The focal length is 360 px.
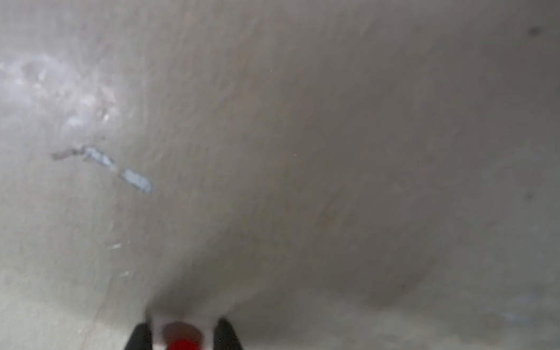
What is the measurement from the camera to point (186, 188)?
76 millimetres

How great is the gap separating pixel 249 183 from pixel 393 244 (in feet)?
0.114

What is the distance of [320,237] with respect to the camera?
8.6cm

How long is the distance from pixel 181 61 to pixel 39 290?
2.82 inches

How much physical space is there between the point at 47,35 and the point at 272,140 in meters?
0.046

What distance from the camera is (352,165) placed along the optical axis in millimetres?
77

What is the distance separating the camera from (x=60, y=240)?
78 mm

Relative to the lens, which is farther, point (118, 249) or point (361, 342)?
point (361, 342)

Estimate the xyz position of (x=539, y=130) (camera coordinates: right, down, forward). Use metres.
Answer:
(0.044, -0.008, 0.078)

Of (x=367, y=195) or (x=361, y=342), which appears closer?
(x=367, y=195)

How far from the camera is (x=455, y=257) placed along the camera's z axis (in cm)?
9.3

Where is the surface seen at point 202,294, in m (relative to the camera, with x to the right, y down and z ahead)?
(-0.020, 0.028, 0.091)

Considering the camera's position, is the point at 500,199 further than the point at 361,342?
No

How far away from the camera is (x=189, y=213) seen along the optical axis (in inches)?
3.12

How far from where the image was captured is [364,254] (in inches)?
3.56

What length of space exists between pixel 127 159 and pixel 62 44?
25 mm

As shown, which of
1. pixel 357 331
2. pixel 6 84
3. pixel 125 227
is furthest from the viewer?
pixel 357 331

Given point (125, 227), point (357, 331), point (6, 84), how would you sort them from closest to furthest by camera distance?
point (6, 84) < point (125, 227) < point (357, 331)

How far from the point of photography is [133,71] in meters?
0.061

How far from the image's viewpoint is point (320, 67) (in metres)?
0.066

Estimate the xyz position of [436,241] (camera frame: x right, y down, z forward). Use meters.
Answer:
(0.032, 0.013, 0.090)

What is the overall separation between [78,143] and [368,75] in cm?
5.7
